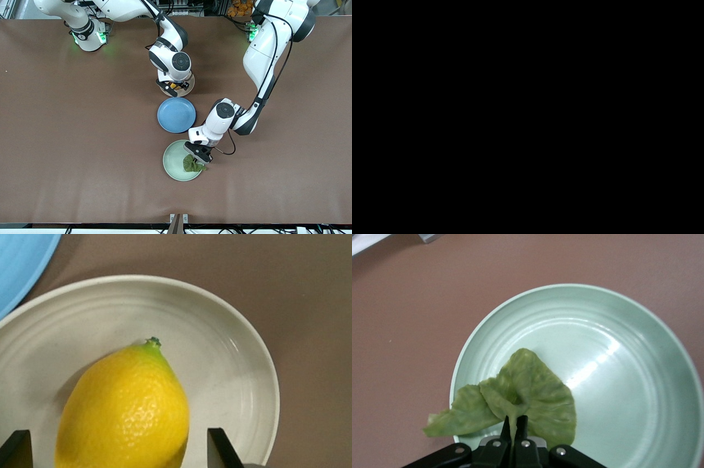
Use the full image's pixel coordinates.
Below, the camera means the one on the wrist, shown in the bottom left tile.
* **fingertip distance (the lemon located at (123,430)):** 3.5 cm
